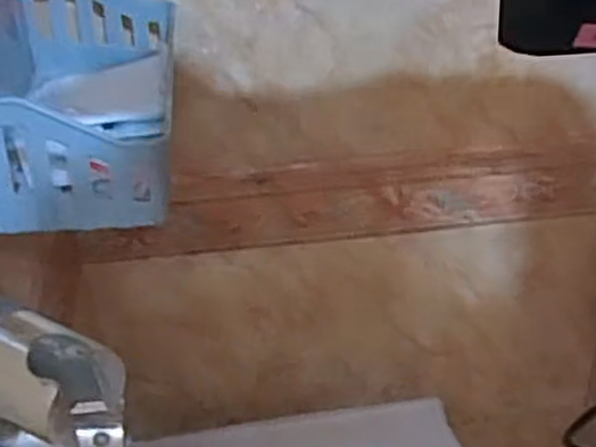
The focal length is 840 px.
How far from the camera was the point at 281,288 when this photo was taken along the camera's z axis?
0.878 metres

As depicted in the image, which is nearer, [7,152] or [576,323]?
[7,152]

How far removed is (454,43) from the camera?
0.748 meters

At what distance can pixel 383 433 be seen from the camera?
812 millimetres

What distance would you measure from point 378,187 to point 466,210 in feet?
0.325

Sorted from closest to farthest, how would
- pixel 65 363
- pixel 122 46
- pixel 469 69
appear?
1. pixel 65 363
2. pixel 122 46
3. pixel 469 69

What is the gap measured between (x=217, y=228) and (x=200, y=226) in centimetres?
1.7

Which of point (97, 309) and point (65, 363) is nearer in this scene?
point (65, 363)

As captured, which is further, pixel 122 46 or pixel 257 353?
pixel 257 353

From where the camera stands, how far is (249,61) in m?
0.734

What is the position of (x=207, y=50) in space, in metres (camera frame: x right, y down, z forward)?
(-0.078, -0.149, 0.720)

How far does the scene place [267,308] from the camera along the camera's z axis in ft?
2.921

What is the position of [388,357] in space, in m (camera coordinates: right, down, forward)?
(0.102, 0.151, 0.945)

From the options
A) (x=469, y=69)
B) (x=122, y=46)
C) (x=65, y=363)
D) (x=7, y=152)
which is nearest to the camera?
(x=65, y=363)

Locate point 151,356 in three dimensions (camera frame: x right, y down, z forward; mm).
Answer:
(-159, 144, 912)

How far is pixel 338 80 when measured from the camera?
75.8 centimetres

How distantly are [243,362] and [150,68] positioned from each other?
38.7cm

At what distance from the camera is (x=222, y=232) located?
833mm

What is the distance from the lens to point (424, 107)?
78.5 centimetres

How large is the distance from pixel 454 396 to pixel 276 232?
0.319 meters

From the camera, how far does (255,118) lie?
30.26 inches

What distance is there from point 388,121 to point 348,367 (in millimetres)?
307

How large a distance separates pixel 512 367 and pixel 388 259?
22.7 centimetres
